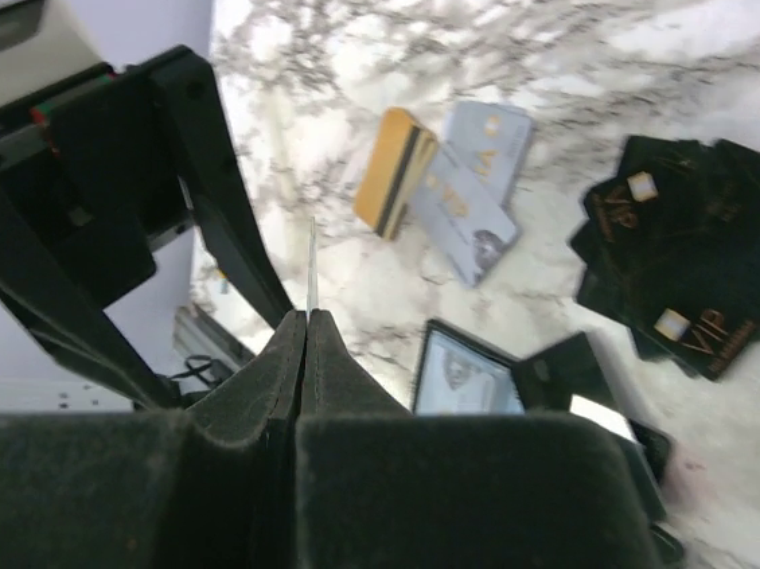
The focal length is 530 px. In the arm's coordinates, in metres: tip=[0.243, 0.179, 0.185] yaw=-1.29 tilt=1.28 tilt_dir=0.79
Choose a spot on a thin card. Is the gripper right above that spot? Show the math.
Thin card: pixel (453, 206)
Where the gripper would land: (638, 311)
Gap right in the image ≈ -0.108 m
Gap up in the image ≈ 0.068 m
Image right, in the arm's axes = (cos(yaw), sin(yaw)) = (cos(-1.29), sin(-1.29)) = (0.277, -0.961)
Image up, in the arm's axes = (-sin(yaw), cos(yaw)) = (0.961, 0.277)
Move = gap right * image right + gap up * image up = -0.108 * (0.277, -0.961) + 0.068 * (0.961, 0.277) = (0.035, 0.123) m
New position = tip + move = (0.243, 0.179) + (0.035, 0.123) = (0.278, 0.302) m
Length of the move = sqrt(0.035^2 + 0.123^2) = 0.128 m
Lined up (within 0.02 m)? 0.128 >= 0.02, so no
